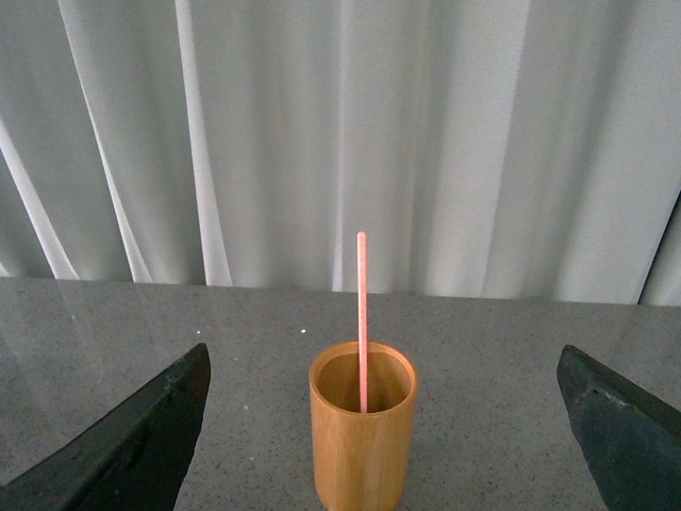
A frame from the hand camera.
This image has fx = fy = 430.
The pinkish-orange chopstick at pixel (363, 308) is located 24 cm from the end effector's fingertips.
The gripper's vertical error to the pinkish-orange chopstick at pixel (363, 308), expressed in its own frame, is 14 cm down.
